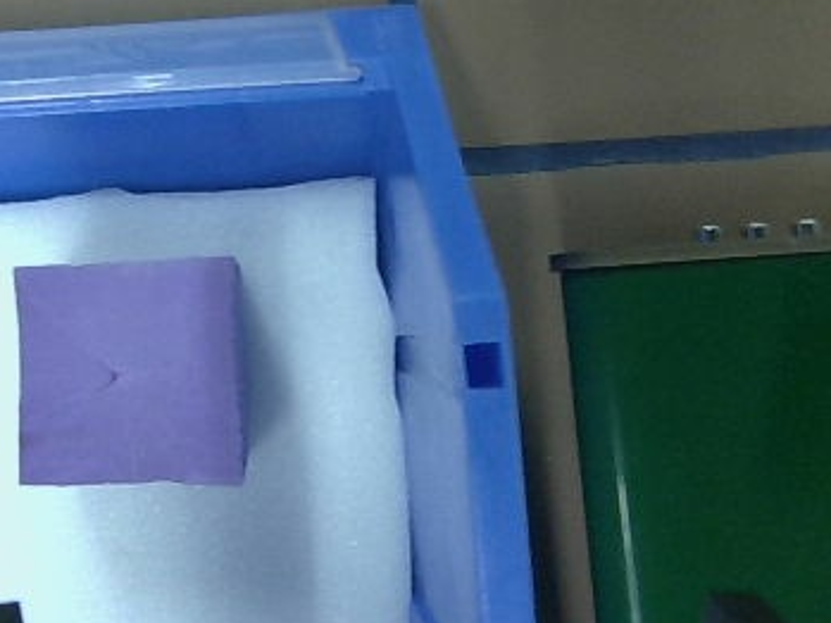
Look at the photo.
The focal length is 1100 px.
grip width for the purple block (centimeters): 5.8
camera-to-purple block distance (centimeters): 29.1
